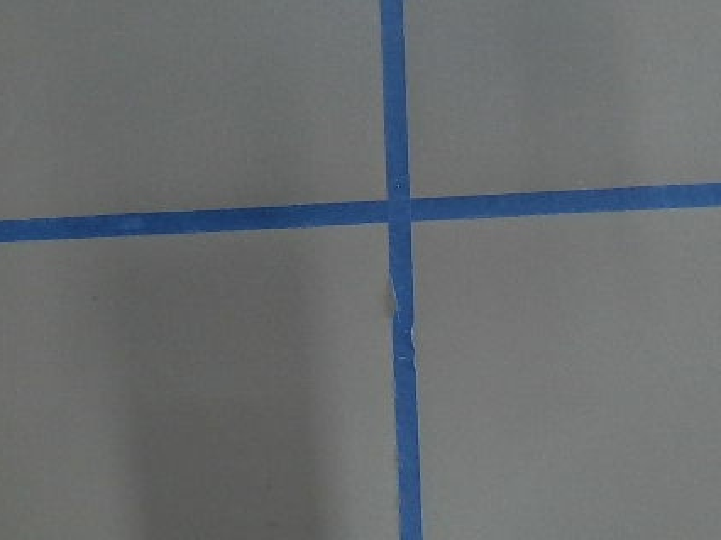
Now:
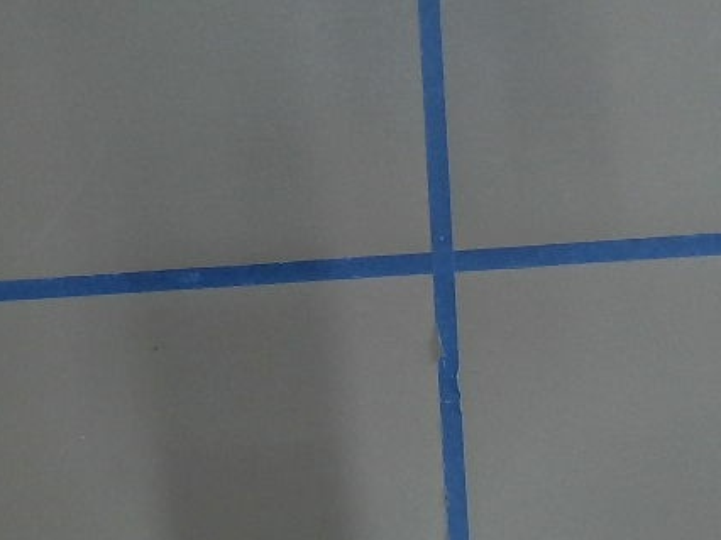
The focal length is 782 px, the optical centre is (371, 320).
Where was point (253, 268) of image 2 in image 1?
[197, 214]
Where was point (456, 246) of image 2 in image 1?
[412, 194]
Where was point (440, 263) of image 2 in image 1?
[396, 211]
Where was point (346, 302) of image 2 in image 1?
[295, 251]
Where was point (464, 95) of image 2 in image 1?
[424, 32]
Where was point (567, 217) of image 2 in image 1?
[531, 165]
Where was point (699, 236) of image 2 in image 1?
[670, 187]
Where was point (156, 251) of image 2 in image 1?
[96, 194]
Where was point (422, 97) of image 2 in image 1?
[379, 33]
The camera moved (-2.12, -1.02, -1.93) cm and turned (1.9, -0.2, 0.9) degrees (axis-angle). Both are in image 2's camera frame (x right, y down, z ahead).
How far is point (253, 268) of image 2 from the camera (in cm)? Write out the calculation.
Match in image 1: (197, 214)
Lens distortion: small
With the camera's turn undone = (197, 214) rotated by (-1.9, 0.2, -0.9) degrees = (199, 243)
Shift in x = 199 - 253 = -54 px
Pixels from centre = 199 - 371 = -172 px
Depth = (focal length × move right - pixels from centre × move ahead) / shift = (782 × (-2.12) - (-172) × (-1.93)) / (-54) = (-1657.84 - 331.96) / (-54) = -1989.8 / (-54) = 36.8 cm
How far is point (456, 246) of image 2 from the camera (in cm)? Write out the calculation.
Match in image 1: (412, 194)
Lens distortion: small
With the camera's turn undone = (412, 194) rotated by (-1.9, 0.2, -0.9) degrees = (413, 220)
Shift in x = 413 - 456 = -43 px
Pixels from centre = 413 - 371 = 42 px
Depth = (focal length × move right - pixels from centre × move ahead) / shift = (782 × (-2.12) - 42 × (-1.93)) / (-43) = (-1657.84 - (-81.06)) / (-43) = -1576.78 / (-43) = 36.7 cm
